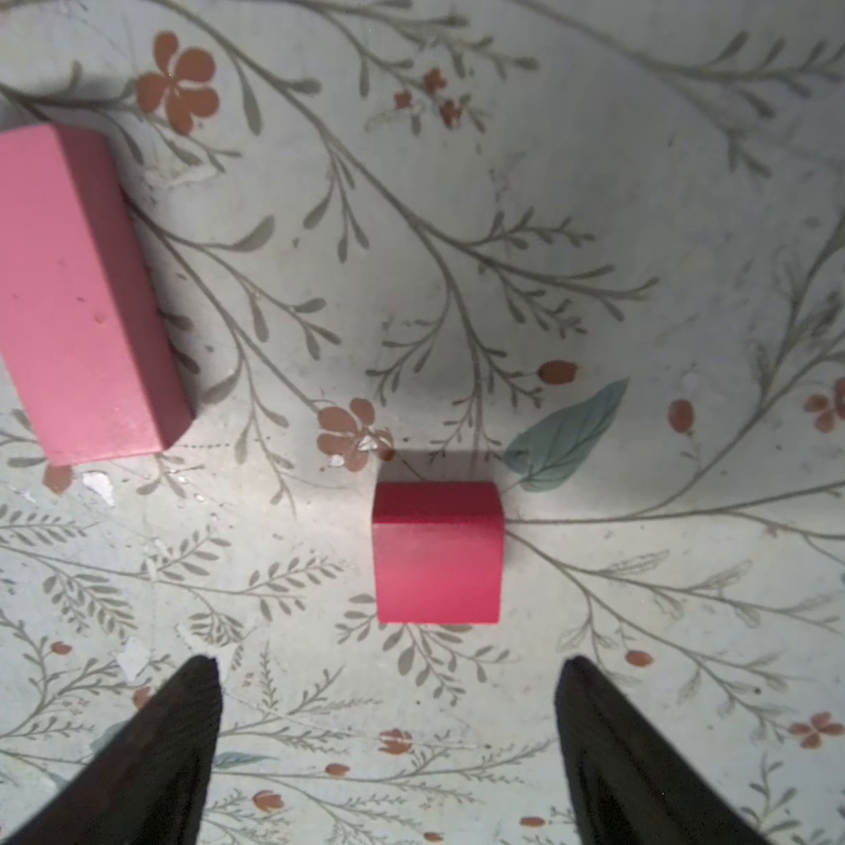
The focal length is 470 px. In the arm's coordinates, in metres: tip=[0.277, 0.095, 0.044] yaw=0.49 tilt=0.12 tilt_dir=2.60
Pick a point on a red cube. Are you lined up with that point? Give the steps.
Red cube: pixel (436, 523)
Spot straight below the gripper: (391, 599)
Gap right in the picture: about 0.010 m
Gap up in the picture: about 0.021 m
Picture right, in the arm's axes = (cos(yaw), sin(yaw)) = (cos(0.49), sin(0.49)) = (0.882, 0.471)
Picture up, in the arm's axes = (-sin(yaw), cos(yaw)) = (-0.471, 0.882)
Move = gap right * picture right + gap up * picture up = 0.010 * (0.882, 0.471) + 0.021 * (-0.471, 0.882) = (-0.001, 0.023) m
Target = tip + move = (0.277, 0.095) + (-0.001, 0.023) = (0.276, 0.118) m
Length of the move = sqrt((-0.001)^2 + 0.023^2) = 0.023 m
Lined up (within 0.02 m)? 0.023 >= 0.02, so no
